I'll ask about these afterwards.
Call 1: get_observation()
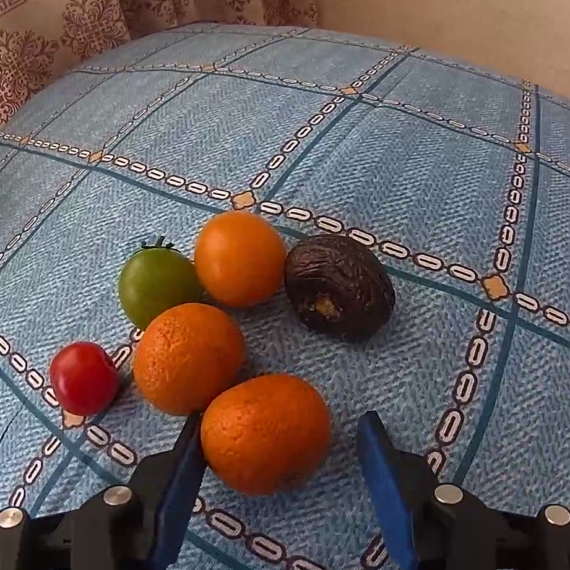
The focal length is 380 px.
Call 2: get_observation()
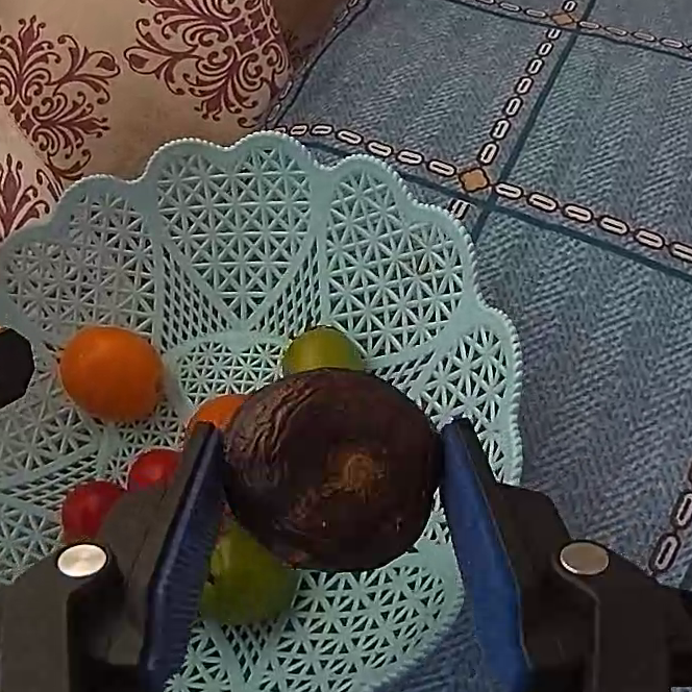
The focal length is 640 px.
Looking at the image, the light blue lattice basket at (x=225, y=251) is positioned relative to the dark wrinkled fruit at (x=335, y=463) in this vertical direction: up.
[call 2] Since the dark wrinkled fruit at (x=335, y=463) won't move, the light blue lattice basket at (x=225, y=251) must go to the right in the image to meet it.
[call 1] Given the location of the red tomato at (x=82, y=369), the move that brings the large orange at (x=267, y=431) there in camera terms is 0.070 meters to the left, 0.011 meters up and 0.029 meters forward.
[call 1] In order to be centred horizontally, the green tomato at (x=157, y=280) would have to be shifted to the right.
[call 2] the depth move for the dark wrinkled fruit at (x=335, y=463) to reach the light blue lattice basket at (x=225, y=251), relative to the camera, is farther
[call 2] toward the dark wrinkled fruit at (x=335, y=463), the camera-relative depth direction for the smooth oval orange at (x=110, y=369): closer
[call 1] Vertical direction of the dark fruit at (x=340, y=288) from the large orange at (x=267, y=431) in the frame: up
